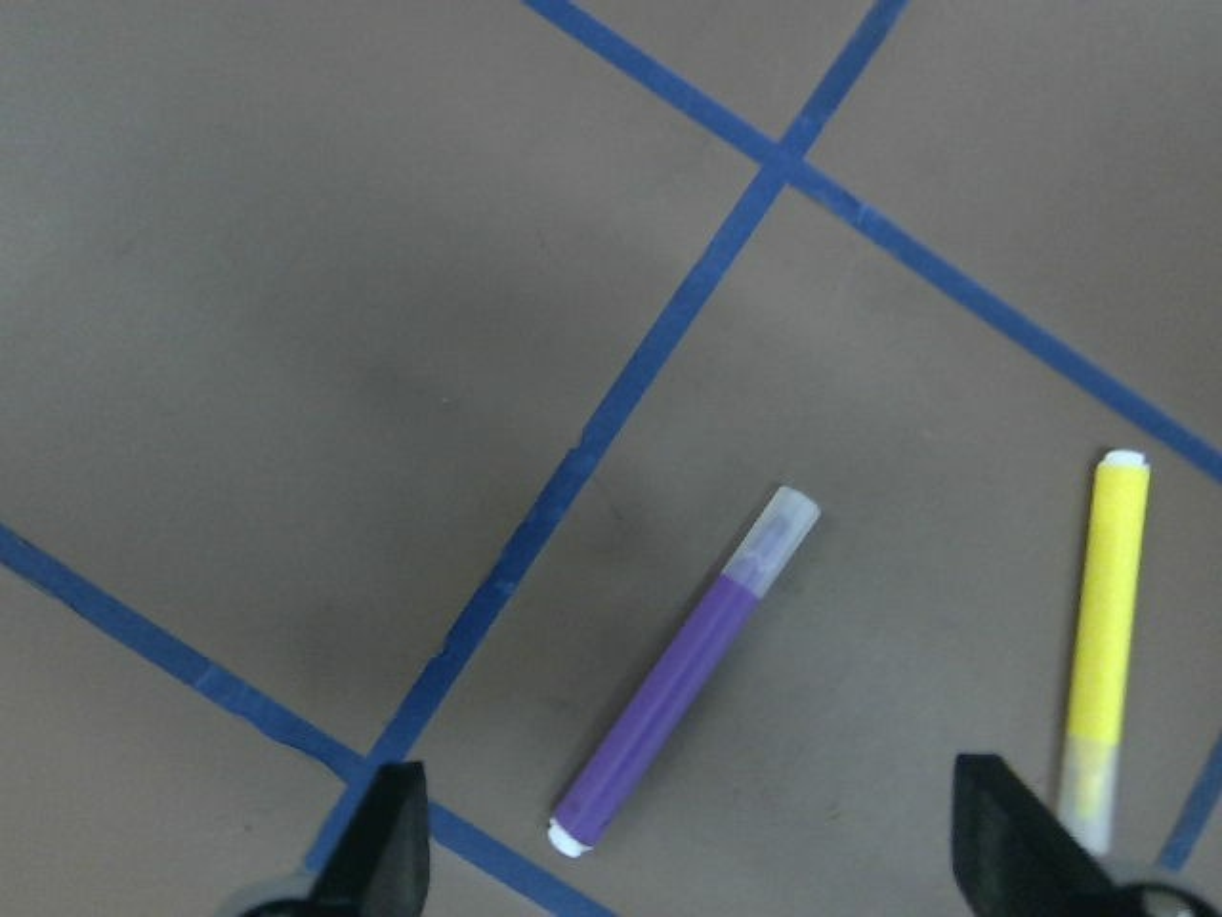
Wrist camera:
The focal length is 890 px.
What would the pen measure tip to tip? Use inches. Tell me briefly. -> Approximately 4.9 inches.
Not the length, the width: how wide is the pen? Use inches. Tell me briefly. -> Close to 0.6 inches.
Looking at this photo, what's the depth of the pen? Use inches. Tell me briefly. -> Looks like 10.2 inches.
